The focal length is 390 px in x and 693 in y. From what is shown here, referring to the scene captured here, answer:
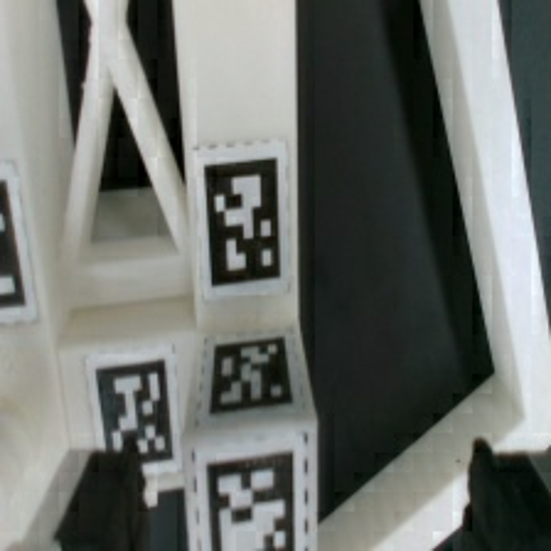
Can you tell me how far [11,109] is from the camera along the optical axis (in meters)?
0.100

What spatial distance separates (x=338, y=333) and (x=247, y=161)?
0.138 metres

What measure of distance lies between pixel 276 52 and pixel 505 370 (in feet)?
0.642

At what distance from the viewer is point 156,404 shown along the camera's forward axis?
0.391 feet

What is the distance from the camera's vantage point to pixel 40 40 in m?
0.115

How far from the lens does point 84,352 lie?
115mm

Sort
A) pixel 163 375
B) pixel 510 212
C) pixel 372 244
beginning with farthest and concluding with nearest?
1. pixel 372 244
2. pixel 510 212
3. pixel 163 375

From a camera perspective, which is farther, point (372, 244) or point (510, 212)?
point (372, 244)

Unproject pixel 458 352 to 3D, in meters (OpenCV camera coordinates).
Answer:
(0.111, 0.029, 0.243)

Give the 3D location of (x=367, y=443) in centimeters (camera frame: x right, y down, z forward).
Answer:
(5.7, 6.2, 24.9)

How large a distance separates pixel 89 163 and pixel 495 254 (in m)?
0.186

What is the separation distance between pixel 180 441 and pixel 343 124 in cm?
13.0

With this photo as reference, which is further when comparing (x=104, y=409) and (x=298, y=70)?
(x=298, y=70)

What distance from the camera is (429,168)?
21.7 cm

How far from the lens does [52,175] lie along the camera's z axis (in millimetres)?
117

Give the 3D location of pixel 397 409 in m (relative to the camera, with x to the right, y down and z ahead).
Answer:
(0.075, 0.049, 0.246)

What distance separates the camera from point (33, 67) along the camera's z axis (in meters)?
0.110

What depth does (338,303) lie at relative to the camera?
0.748 ft

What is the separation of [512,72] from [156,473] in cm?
21.0

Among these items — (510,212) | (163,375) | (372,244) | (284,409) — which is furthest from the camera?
(372,244)

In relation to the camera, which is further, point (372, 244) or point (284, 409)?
point (372, 244)

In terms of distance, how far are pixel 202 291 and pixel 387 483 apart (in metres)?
0.177

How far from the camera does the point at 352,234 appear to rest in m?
0.220
